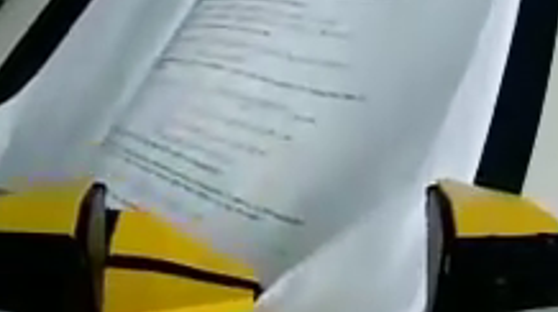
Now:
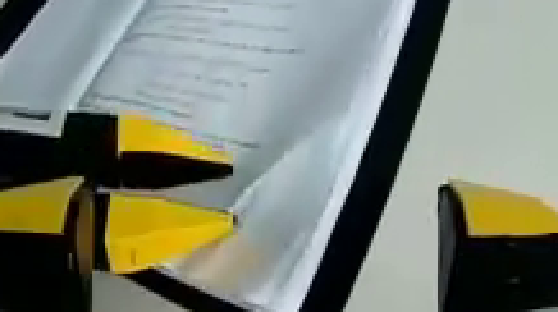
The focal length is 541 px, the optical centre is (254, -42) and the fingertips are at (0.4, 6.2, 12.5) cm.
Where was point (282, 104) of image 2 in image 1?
[334, 169]
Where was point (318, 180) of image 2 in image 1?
[379, 279]
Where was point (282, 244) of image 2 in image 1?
out of view
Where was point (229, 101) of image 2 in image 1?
[269, 156]
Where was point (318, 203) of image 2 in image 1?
[383, 309]
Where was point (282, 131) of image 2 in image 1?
[334, 206]
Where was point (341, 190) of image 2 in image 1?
[420, 298]
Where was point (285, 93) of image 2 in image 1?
[339, 154]
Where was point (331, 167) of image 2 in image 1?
[398, 264]
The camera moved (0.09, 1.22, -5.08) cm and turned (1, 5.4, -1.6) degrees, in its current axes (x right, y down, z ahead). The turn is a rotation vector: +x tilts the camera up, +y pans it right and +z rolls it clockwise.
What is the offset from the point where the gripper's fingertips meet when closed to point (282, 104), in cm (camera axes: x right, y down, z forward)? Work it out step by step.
Same point in image 1: (334, 169)
Lens distortion: too large to triangulate
Estimated depth: about 22.0 cm
Right of the camera: about 1.2 cm
Down from the camera: about 6.1 cm
From the fingertips = (right, down, depth) - fingertips = (1.2, 6.1, 22.0) - (0.4, 6.2, 12.5) = (0.8, -0.1, 9.5) cm
Between the fingers? no
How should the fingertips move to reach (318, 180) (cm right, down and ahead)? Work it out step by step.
Same point in image 1: (379, 279)
Lens distortion: too large to triangulate
Estimated depth: about 18.1 cm
Right of the camera: about 2.3 cm
Down from the camera: about 7.9 cm
From the fingertips = (right, down, depth) - fingertips = (2.3, 7.9, 18.1) - (0.4, 6.2, 12.5) = (1.9, 1.7, 5.6) cm
Between the fingers? no
